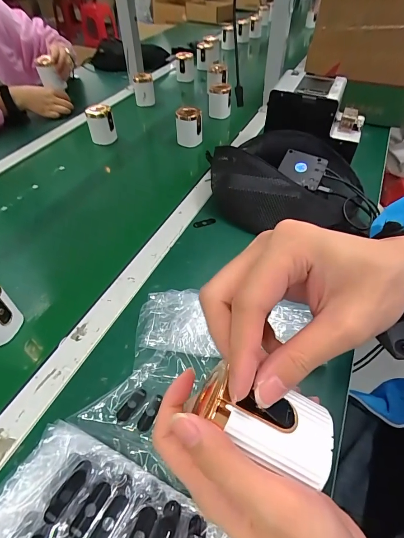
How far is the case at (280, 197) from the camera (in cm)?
57.7
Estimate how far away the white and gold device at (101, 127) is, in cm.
76.6
